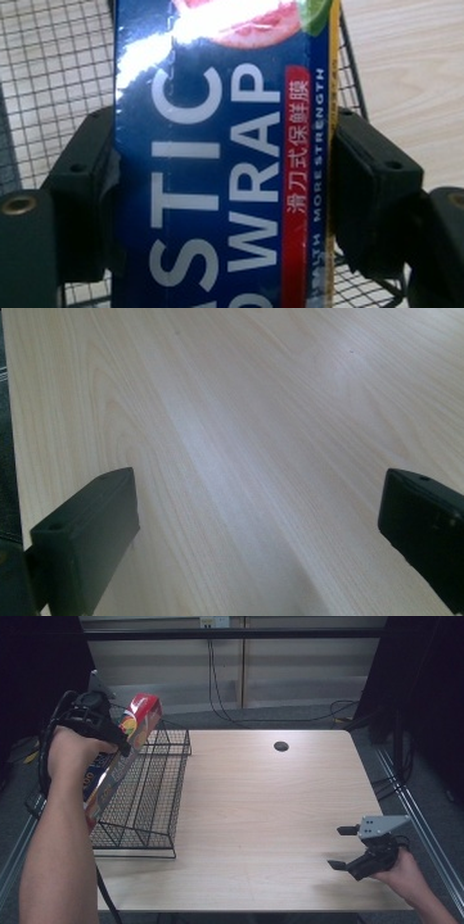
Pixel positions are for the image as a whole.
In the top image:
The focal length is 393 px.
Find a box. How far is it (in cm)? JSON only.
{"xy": [222, 115], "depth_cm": 8.1}
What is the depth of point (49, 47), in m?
0.351
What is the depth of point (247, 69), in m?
0.080
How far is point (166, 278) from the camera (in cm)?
8.1
